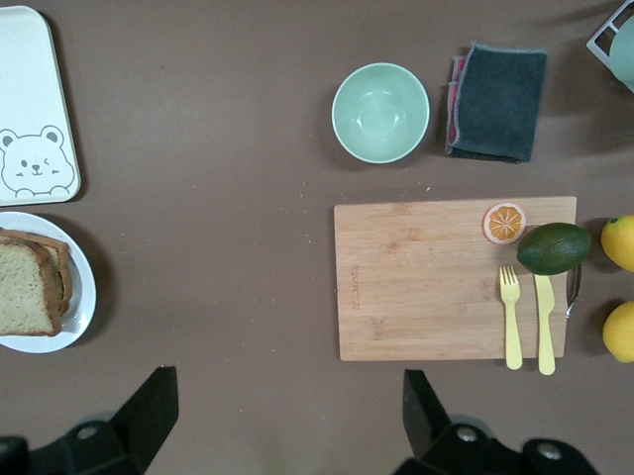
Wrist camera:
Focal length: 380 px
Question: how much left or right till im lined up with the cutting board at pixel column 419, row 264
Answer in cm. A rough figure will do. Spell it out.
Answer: sixteen centimetres to the right

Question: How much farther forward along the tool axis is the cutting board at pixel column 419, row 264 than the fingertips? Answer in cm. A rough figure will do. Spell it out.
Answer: thirty-eight centimetres

